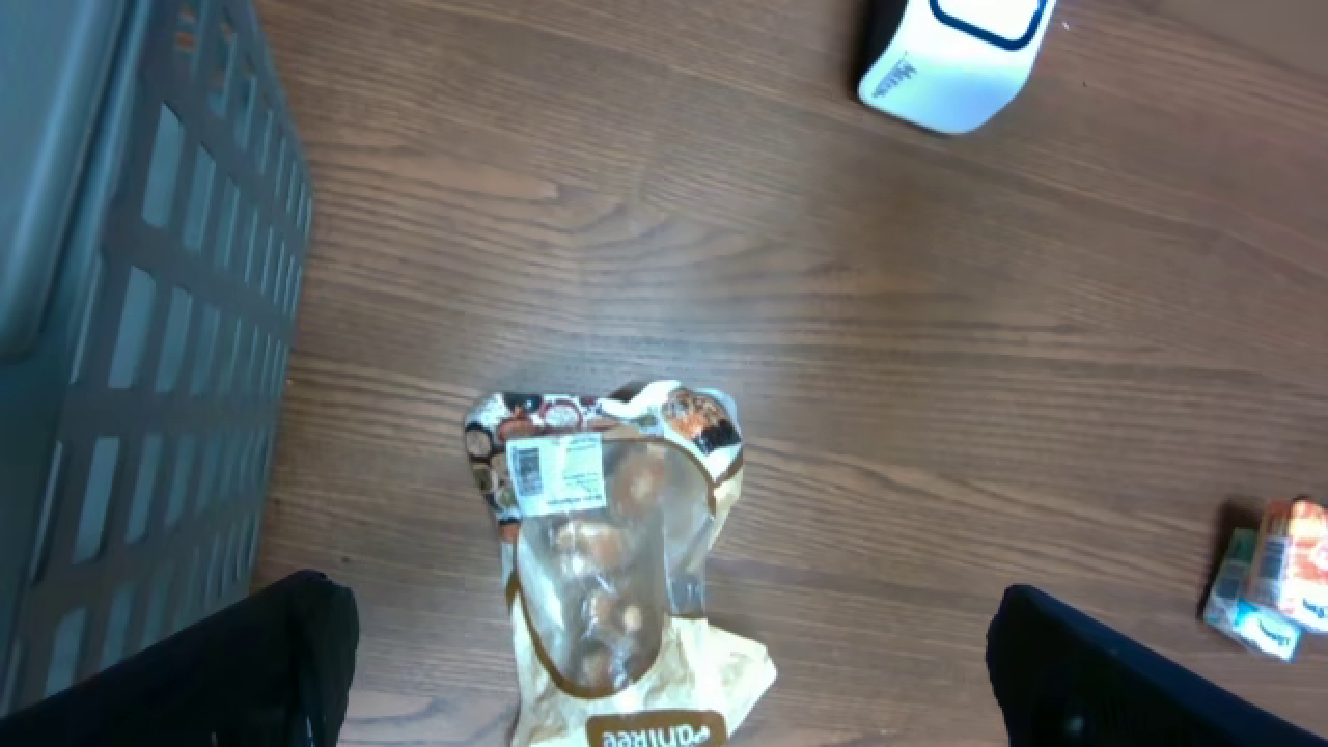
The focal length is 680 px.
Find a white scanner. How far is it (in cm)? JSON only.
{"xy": [951, 48], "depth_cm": 38.1}
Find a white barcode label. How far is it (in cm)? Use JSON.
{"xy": [555, 465], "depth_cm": 34.1}
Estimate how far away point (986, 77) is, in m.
0.392
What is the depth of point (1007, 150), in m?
0.464
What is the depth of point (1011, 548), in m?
0.441
